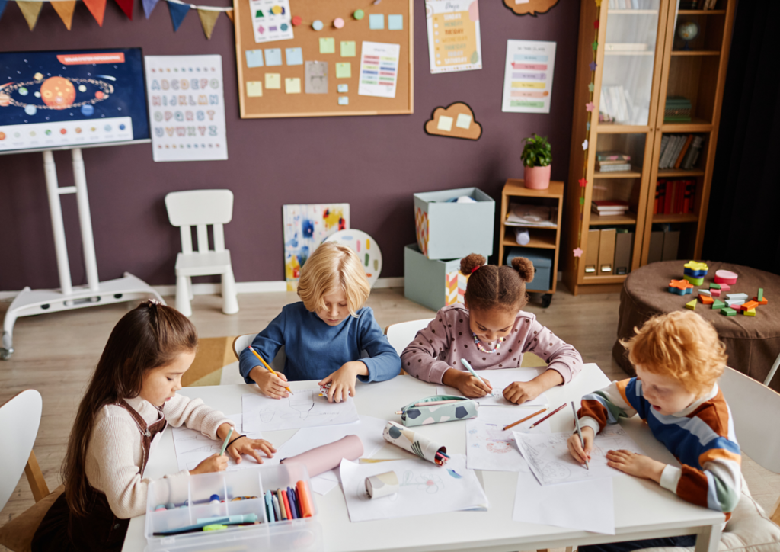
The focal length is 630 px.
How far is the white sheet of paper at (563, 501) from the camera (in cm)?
117.3
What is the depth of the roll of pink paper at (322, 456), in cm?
129.0
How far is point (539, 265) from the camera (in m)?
3.743
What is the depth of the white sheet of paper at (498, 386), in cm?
163.2
